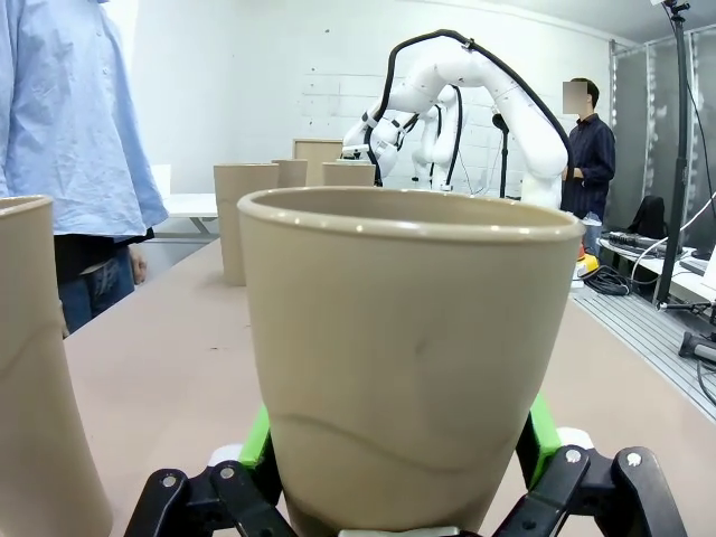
> Give an estimate of the distance between point (x=128, y=149) and point (x=179, y=326). (in centimeters) Leave out the unit.
51.8
> How far away does point (x=392, y=144) sit from the point where this was shot? (in centimeters) Leave out the unit.
121.0
> Is point (x=253, y=107) further back in the scene than point (x=128, y=149)? (Y/N)
Y.
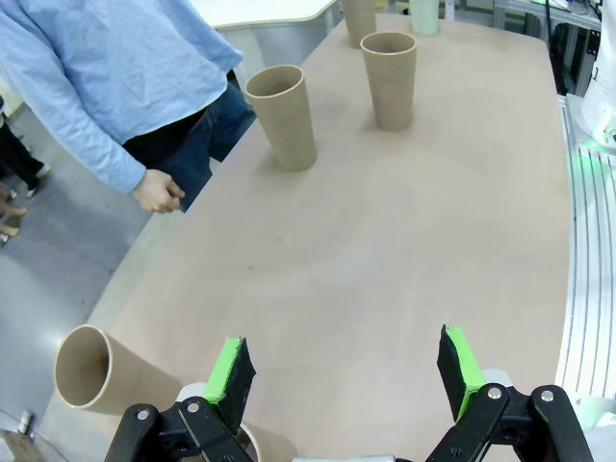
> Give an estimate of the distance between point (x=21, y=269) and point (x=211, y=320). (in centimeters) Leave out the unit.
249.8
> How far away does point (x=21, y=269) sit from the point where this was shot? (in centimeters) Leave out the unit.
195.2
> Is point (x=266, y=278) further back in the scene than point (x=194, y=90)? (Y/N)
N.
